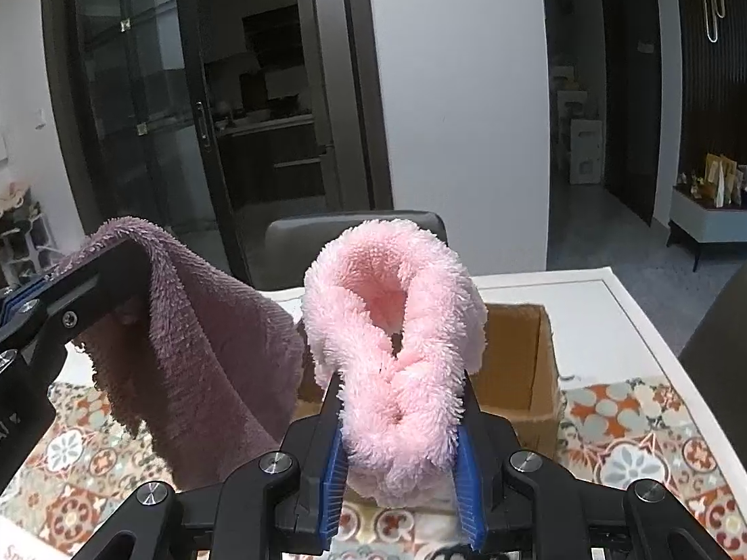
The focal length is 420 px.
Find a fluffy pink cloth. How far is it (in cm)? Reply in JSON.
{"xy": [386, 279], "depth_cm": 12.5}
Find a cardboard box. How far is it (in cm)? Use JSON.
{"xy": [517, 386], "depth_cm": 41.6}
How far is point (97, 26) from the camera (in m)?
1.253
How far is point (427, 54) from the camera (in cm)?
123.9
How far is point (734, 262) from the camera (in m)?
1.934
